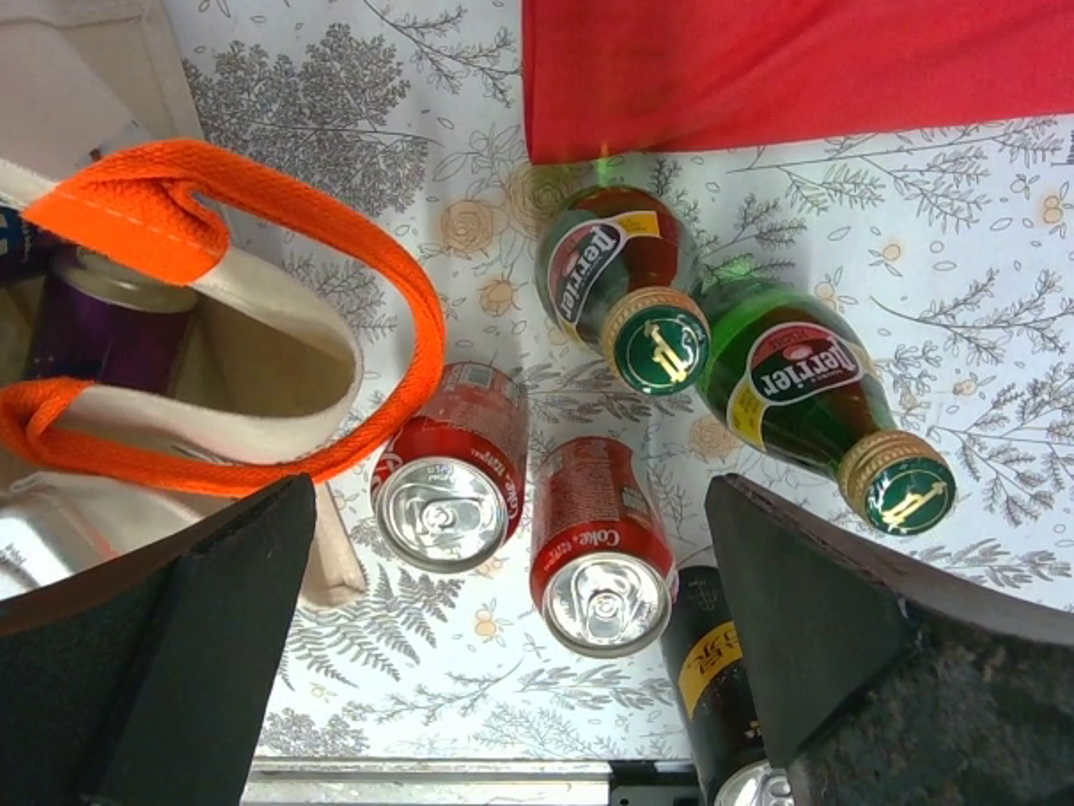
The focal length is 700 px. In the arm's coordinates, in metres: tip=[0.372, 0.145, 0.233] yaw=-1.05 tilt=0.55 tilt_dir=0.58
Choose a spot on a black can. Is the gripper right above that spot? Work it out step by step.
Black can: pixel (711, 666)
Going straight down, the gripper lands at: (531, 285)
Offset right in the image ~ 0.088 m
Offset up in the image ~ -0.166 m
Image right, in the arm's axes = (cos(yaw), sin(yaw)) = (cos(-1.05), sin(-1.05)) = (0.498, -0.867)
Image up, in the arm's axes = (-sin(yaw), cos(yaw)) = (0.867, 0.498)
Move = offset right * image right + offset up * image up = 0.088 * (0.498, -0.867) + (-0.166) * (0.867, 0.498) = (-0.100, -0.159) m
Goal = tip + move = (0.372, 0.145) + (-0.100, -0.159) = (0.272, -0.014) m
Distance to move = sqrt((-0.100)**2 + (-0.159)**2) = 0.188 m
Lined up (within 0.02 m)? 0.188 >= 0.02, so no
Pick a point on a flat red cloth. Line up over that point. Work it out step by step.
Flat red cloth: pixel (791, 46)
Going straight down, the gripper lands at: (531, 285)
Offset right in the image ~ 0.117 m
Offset up in the image ~ 0.112 m
Image right, in the arm's axes = (cos(yaw), sin(yaw)) = (cos(-1.05), sin(-1.05)) = (0.498, -0.867)
Image up, in the arm's axes = (-sin(yaw), cos(yaw)) = (0.867, 0.498)
Move = offset right * image right + offset up * image up = 0.117 * (0.498, -0.867) + 0.112 * (0.867, 0.498) = (0.155, -0.046) m
Goal = tip + move = (0.372, 0.145) + (0.155, -0.046) = (0.527, 0.099) m
Distance to move = sqrt(0.155**2 + (-0.046)**2) = 0.162 m
Lined up already (within 0.02 m)? 0.162 >= 0.02, so no
